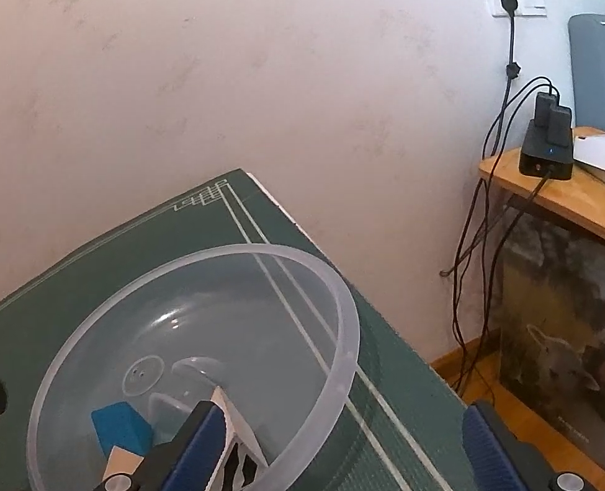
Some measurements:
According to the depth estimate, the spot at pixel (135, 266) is 16.0 inches from the camera.
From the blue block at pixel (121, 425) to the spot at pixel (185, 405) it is 1.7 inches.
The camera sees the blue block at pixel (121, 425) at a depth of 7.1 inches.
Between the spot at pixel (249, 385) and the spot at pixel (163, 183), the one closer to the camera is the spot at pixel (249, 385).
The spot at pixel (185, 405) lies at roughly 8.2 inches from the camera.
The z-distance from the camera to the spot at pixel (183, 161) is 22.2 inches.
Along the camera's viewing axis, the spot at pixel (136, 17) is 18.0 inches out.
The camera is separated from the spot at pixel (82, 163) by 20.4 inches.
